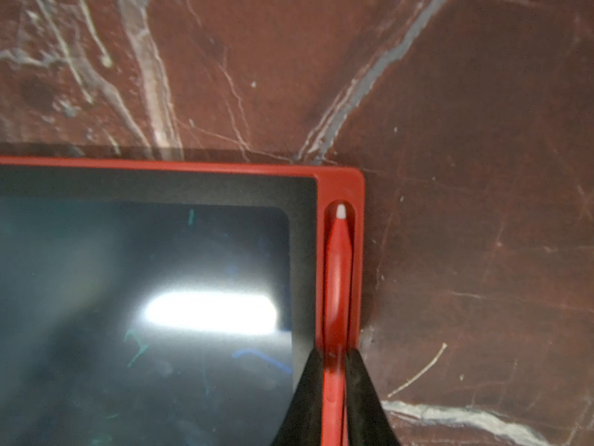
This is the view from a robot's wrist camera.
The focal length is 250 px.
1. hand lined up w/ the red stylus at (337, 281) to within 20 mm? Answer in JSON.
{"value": false}
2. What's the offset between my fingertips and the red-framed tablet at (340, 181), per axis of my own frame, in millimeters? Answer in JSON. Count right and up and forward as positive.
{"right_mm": 2, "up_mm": 62, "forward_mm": 14}
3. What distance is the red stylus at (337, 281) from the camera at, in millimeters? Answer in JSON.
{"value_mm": 85}
